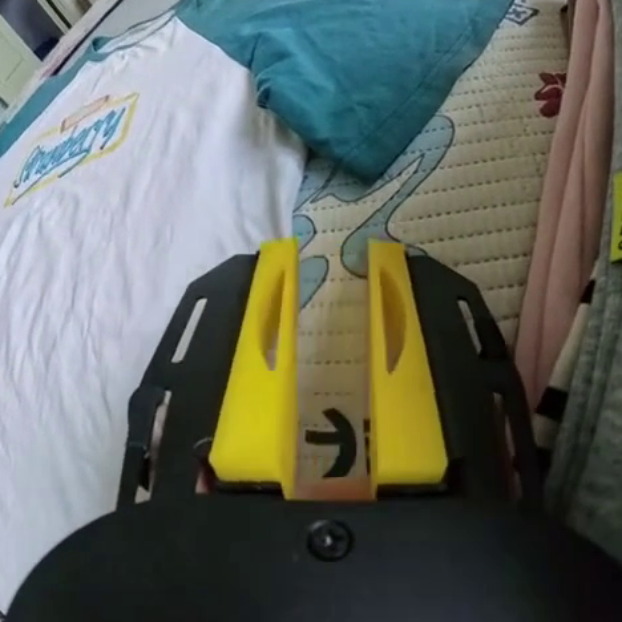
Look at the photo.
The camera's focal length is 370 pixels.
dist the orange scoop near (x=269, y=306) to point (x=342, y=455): Not in this picture
camera range to the patterned mat near (x=456, y=190): 23.8 centimeters
depth of point (x=468, y=257): 22.1 centimeters
front-most of point (x=162, y=206), point (x=47, y=48): Point (x=162, y=206)
shirt position in the image: (x=96, y=270)
